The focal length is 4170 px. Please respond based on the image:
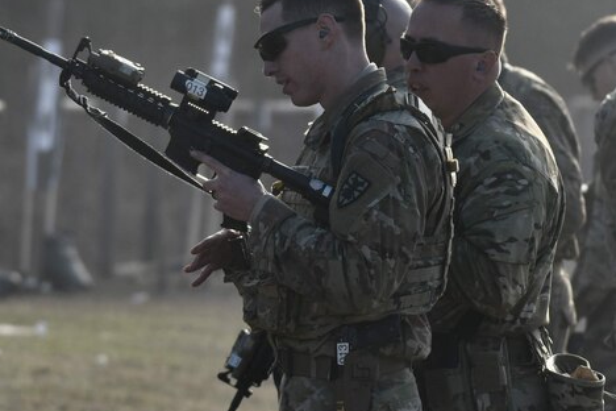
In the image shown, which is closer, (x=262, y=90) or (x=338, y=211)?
(x=338, y=211)

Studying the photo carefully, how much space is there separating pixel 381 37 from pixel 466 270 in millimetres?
3067

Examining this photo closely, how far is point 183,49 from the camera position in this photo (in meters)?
72.5

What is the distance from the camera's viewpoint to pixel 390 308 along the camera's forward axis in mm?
10718

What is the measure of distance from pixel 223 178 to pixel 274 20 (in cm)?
51

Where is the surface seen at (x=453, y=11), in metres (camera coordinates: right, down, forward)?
(0.42, -0.56, 12.03)

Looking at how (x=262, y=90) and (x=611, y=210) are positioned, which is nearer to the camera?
(x=611, y=210)

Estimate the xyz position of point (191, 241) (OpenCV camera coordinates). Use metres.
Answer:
(-1.36, 0.42, 48.66)

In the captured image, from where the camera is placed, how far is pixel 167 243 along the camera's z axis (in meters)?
61.4

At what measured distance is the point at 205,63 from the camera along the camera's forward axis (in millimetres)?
69456

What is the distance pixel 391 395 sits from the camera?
10778mm

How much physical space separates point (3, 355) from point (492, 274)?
19786mm

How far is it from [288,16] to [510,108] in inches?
59.5

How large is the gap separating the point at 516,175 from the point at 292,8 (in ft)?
3.84

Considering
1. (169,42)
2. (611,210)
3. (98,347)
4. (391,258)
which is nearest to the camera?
(391,258)

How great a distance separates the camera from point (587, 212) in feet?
60.3

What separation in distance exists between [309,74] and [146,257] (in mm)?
39169

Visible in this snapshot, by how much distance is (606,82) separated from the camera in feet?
59.8

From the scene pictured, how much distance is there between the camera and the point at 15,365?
98.6ft

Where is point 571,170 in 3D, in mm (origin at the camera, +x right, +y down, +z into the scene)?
(976, -129, 15405)

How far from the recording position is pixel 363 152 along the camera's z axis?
10.6m

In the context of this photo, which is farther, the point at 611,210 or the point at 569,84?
the point at 569,84

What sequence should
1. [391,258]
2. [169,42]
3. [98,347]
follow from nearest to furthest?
1. [391,258]
2. [98,347]
3. [169,42]
